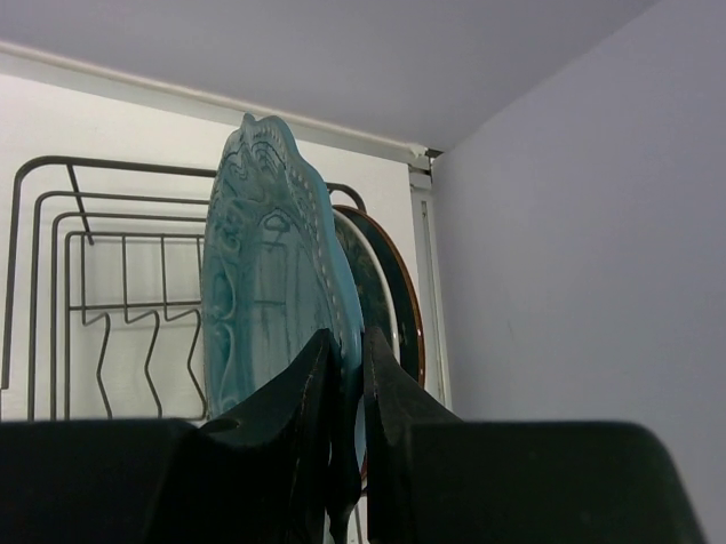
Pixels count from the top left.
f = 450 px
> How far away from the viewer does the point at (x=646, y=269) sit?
Roughly 38.0 cm
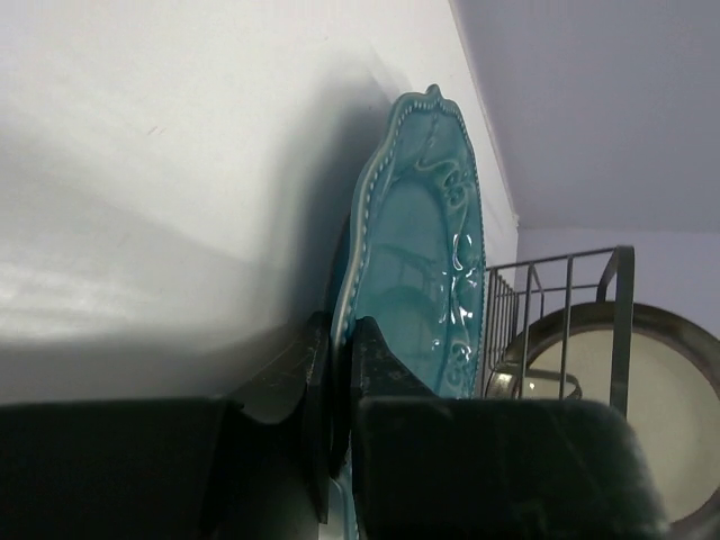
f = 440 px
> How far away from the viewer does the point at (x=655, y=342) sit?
Roughly 37.5 cm
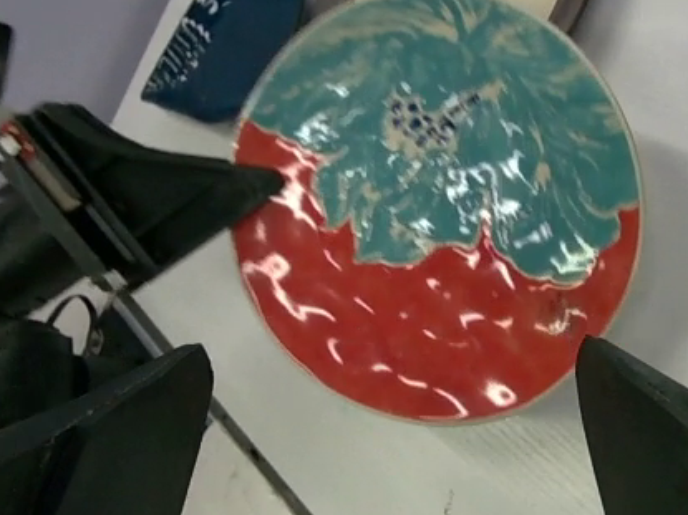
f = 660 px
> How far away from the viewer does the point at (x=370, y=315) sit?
Roughly 34.4 cm
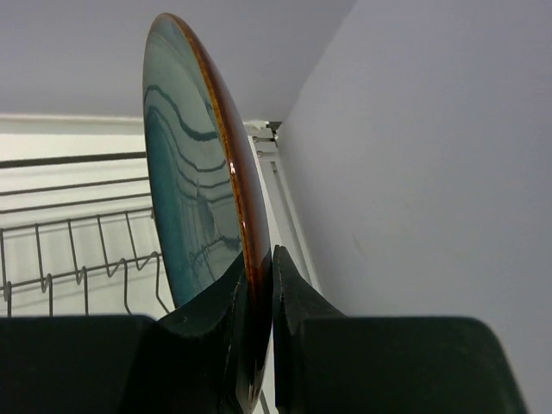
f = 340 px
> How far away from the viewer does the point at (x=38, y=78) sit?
Roughly 39.8 cm
